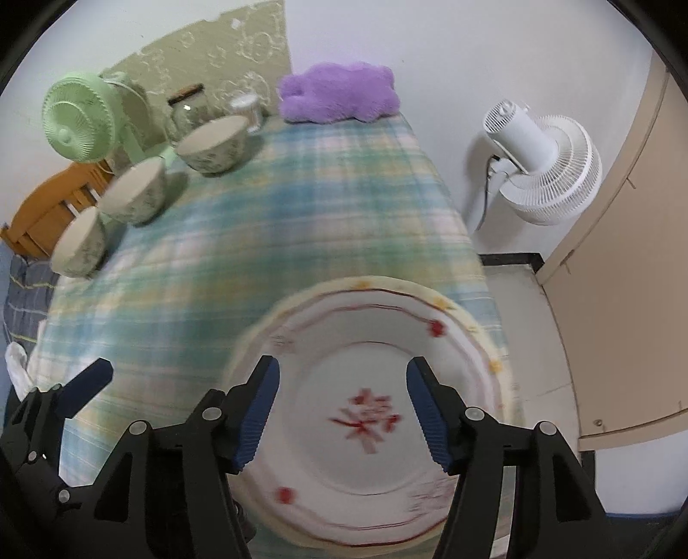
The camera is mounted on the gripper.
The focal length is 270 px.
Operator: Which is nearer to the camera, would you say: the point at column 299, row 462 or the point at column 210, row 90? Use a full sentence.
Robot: In the comparison between the point at column 299, row 462 and the point at column 210, row 90, the closer to the camera is the point at column 299, row 462.
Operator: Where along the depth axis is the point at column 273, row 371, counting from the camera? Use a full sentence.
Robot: From where the picture was taken, the point at column 273, row 371 is about 109 mm away.
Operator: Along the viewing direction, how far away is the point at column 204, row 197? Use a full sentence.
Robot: The camera sees the point at column 204, row 197 at a depth of 336 mm.
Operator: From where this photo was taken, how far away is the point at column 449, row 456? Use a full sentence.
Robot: Measured from the camera, the point at column 449, row 456 is 63 mm away.
